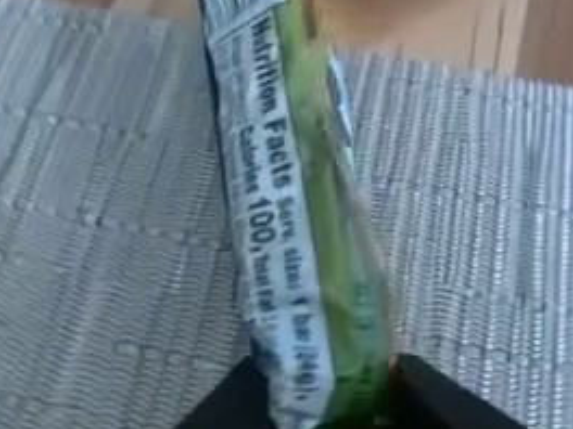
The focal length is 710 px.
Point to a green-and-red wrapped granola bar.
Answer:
(283, 261)

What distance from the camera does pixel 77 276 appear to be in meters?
0.12

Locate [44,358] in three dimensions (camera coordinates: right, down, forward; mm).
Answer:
(-41, 25, 117)

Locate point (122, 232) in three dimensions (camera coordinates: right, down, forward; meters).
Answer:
(-0.031, 0.004, 0.130)

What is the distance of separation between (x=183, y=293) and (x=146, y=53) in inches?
2.24

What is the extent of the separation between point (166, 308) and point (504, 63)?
0.294 feet

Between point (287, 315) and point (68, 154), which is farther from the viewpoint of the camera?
point (68, 154)

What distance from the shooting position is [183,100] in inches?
5.75

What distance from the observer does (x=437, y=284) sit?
0.13 metres

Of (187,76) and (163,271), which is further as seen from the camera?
(187,76)

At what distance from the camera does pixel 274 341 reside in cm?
9.3

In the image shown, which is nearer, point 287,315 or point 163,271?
point 287,315

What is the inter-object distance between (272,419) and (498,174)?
3.01 inches

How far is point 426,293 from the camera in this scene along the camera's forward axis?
0.417 feet

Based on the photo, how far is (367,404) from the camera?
0.09 m

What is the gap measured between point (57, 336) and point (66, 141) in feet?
0.14

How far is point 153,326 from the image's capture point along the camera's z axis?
0.12 m

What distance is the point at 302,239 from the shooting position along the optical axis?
0.10 meters
